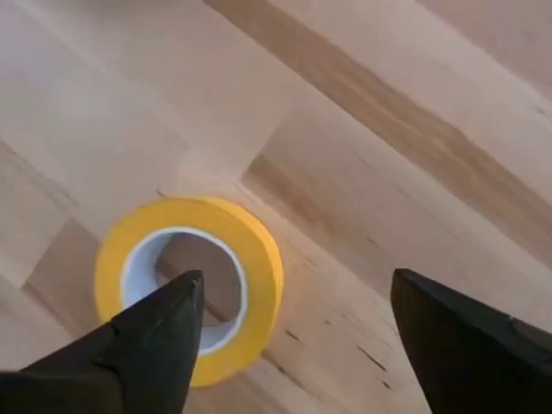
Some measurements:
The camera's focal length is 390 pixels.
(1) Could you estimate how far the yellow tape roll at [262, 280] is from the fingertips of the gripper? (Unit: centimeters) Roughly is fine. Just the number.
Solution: 2
